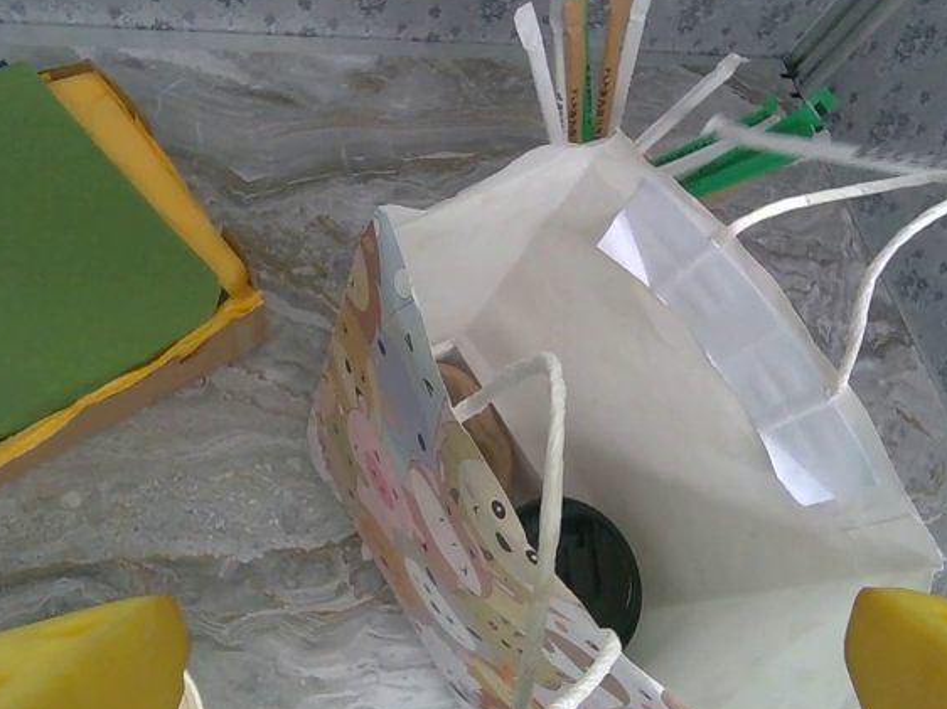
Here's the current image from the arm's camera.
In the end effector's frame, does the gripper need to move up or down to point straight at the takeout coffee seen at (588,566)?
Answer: down
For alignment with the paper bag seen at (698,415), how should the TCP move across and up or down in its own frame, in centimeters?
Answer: 8.8 right / 7.7 down
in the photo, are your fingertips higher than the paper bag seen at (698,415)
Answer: no
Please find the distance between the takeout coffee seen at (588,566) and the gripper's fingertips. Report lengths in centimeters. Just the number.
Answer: 25.4
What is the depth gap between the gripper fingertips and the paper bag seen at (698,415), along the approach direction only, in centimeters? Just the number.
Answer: 20.6
